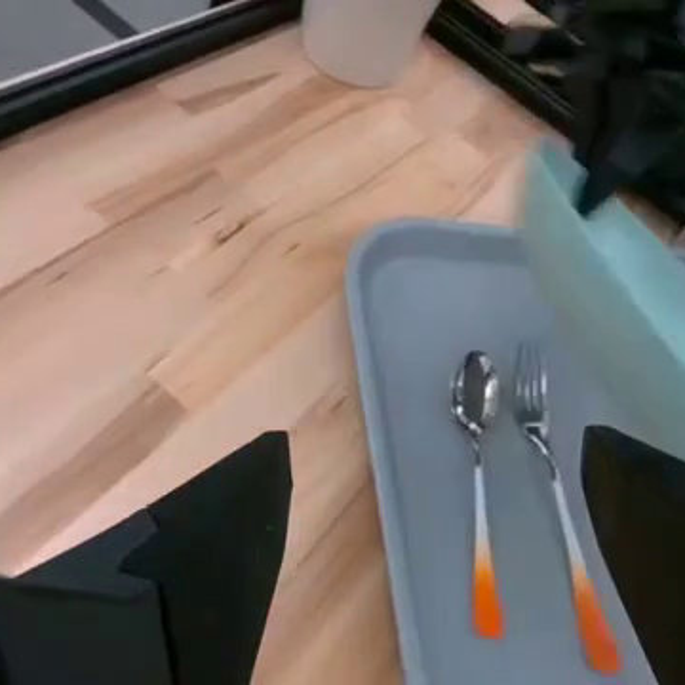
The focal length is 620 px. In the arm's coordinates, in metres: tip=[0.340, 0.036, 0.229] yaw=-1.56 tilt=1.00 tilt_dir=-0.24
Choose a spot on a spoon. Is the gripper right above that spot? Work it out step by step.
Spoon: at (474, 429)
Going straight down, the gripper lands at: (228, 654)
Error right in the image: about 0.138 m
Error up in the image: about 0.138 m
Image right, in the arm's axes = (cos(yaw), sin(yaw)) = (cos(-1.56), sin(-1.56)) = (0.011, -1.000)
Image up, in the arm's axes = (-sin(yaw), cos(yaw)) = (1.000, 0.011)
Move = error right * image right + error up * image up = 0.138 * (0.011, -1.000) + 0.138 * (1.000, 0.011) = (0.140, -0.136) m
Goal = tip + move = (0.340, 0.036) + (0.140, -0.136) = (0.480, -0.100) m
Distance to move = sqrt(0.140^2 + (-0.136)^2) = 0.195 m
Lined up (within 0.02 m)? 0.195 >= 0.02, so no
